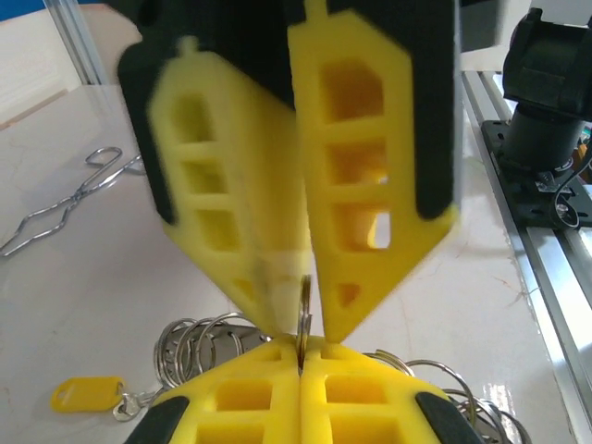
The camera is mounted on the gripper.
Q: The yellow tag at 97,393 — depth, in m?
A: That's 0.230 meters.
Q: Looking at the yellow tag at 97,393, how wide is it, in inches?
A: It's about 0.9 inches across.
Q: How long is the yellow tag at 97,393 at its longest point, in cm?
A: I'd say 4.7 centimeters.
